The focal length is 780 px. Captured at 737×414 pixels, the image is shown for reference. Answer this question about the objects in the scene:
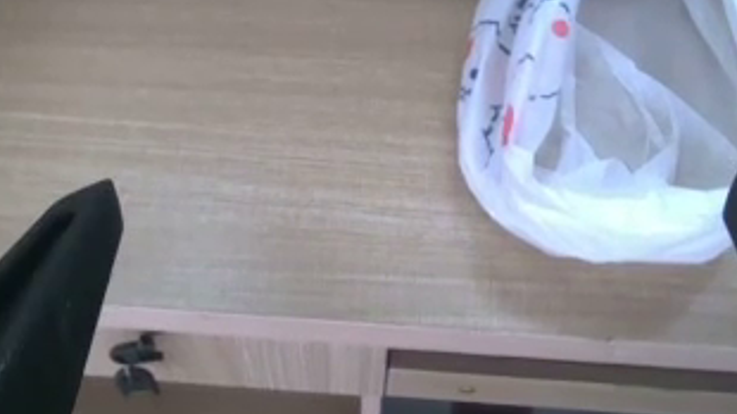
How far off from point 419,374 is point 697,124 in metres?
0.237

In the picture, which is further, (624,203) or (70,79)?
(70,79)

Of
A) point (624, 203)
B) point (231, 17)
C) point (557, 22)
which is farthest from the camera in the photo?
point (231, 17)

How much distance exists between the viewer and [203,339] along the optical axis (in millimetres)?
480

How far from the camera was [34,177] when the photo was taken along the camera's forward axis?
0.471 m

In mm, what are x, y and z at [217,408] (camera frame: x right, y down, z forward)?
(-195, 259, 998)

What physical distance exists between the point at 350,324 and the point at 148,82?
0.221 m

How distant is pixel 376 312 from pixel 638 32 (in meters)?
0.279

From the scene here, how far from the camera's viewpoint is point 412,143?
500 mm

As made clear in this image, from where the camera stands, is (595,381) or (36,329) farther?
(595,381)

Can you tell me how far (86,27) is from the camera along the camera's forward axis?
0.548 m

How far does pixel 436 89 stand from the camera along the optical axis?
52.8 cm

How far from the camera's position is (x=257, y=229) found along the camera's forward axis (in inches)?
17.99

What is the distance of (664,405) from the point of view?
0.546 metres

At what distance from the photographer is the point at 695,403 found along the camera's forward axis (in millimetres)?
536

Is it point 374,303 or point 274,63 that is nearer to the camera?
point 374,303

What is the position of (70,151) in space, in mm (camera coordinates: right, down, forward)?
(-186, -34, 485)

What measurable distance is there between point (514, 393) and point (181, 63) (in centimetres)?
31.8

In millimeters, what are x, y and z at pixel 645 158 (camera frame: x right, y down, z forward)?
(168, -29, 489)

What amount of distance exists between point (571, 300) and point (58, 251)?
37.1 centimetres

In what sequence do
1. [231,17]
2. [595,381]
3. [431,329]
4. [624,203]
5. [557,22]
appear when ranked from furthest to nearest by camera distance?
1. [231,17]
2. [595,381]
3. [557,22]
4. [431,329]
5. [624,203]

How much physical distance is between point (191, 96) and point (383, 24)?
0.478 feet

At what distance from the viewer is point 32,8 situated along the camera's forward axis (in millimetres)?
557
